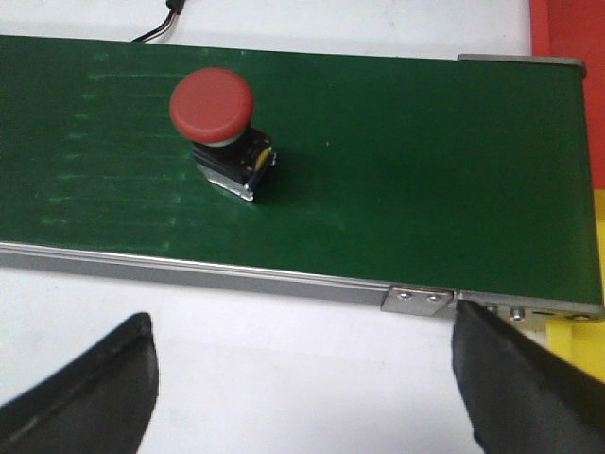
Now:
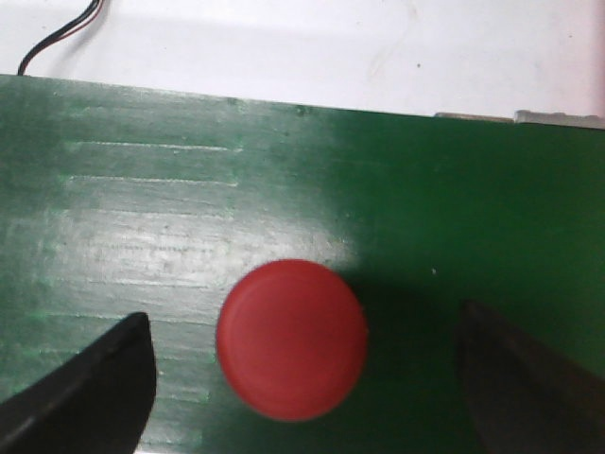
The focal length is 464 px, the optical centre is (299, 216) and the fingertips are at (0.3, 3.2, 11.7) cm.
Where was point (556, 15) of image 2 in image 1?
[494, 23]
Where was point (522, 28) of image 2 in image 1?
[469, 31]
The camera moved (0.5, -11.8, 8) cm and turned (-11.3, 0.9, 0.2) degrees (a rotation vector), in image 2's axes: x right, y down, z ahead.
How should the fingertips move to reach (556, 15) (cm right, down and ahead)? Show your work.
Match in image 1: (494, 23)
Lens distortion: small
Without the rotation = (494, 23) rotated by (11.3, -0.9, -0.2) degrees = (506, -95)
Parallax in y = -95 - 15 = -110 px
Pixels from centre = -95 - 216 = -311 px
Depth = (focal length * move down - pixels from centre * move ahead) / parallax = (464 * (-11.8) - (-311) * 8) / (-110) = (-5475.2 - (-2488)) / (-110) = -2987.2 / (-110) = 27.2 cm
Right of the camera ~ 14.9 cm
Down from the camera ~ -11.6 cm
Offset = (right, down, depth) - fingertips = (14.9, -11.6, 27.2) - (0.3, 3.2, 11.7) = (14.6, -14.8, 15.5) cm
Would the fingertips close on that exact spot? no
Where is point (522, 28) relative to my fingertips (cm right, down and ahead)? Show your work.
Match in image 1: (469, 31)
Lens distortion: small
Without the rotation = (469, 31) rotated by (11.3, -0.9, -0.2) degrees = (478, -85)
Parallax in y = -85 - 28 = -113 px
Pixels from centre = -85 - 216 = -301 px
Depth = (focal length * move down - pixels from centre * move ahead) / parallax = (464 * (-11.8) - (-301) * 8) / (-113) = (-5475.2 - (-2408)) / (-113) = -3067.2 / (-113) = 27.1 cm
Right of the camera ~ 12.9 cm
Down from the camera ~ -10.8 cm
Offset = (right, down, depth) - fingertips = (12.9, -10.8, 27.1) - (0.3, 3.2, 11.7) = (12.6, -14.0, 15.4) cm
Would the fingertips close on that exact spot? no
